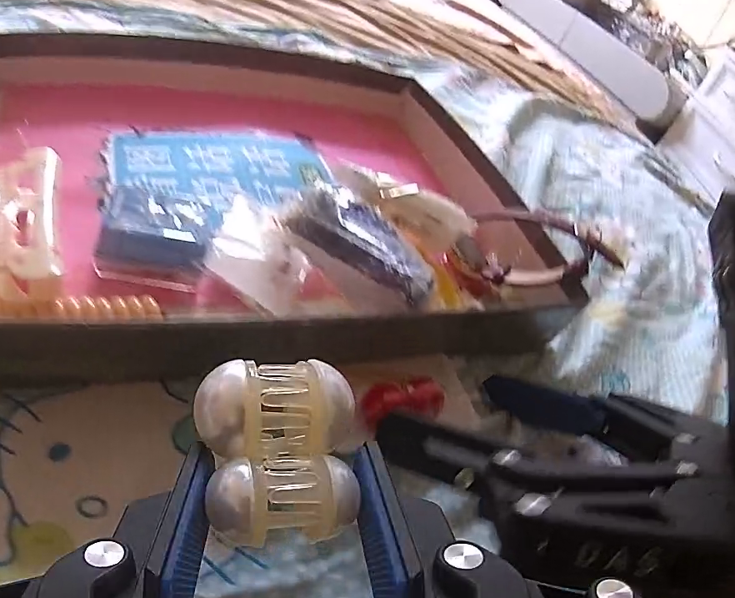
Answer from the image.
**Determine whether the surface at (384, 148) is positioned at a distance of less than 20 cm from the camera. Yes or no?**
no

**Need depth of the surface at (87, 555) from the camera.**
Close to 6.6 cm.

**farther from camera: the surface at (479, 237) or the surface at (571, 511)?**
The more distant is the surface at (479, 237).

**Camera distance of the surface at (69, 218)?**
Roughly 19.1 cm from the viewpoint.

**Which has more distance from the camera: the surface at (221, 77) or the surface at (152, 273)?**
The surface at (221, 77), it's more distant.

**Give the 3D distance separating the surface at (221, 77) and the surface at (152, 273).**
Approximately 18.5 cm.

